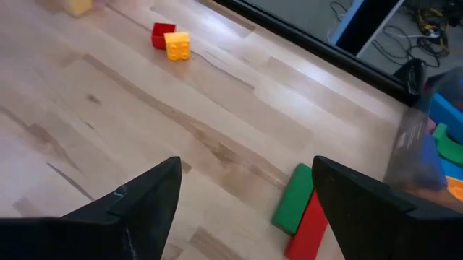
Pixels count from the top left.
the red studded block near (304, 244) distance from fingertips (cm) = 16
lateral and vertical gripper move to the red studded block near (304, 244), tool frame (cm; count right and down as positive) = [6, 13]
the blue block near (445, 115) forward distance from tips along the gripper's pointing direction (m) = 0.20
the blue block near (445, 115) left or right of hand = right
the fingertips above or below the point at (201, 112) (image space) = below
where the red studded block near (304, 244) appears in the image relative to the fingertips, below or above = below
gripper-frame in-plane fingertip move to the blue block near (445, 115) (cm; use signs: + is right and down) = [27, 4]
